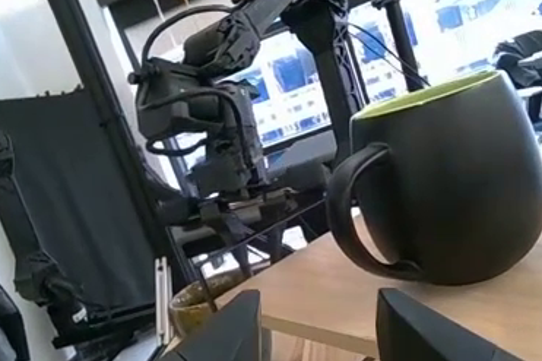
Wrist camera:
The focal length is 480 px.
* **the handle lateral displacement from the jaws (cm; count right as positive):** +3.6
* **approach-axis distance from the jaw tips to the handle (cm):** 14.2
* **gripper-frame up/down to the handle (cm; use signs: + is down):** -0.6
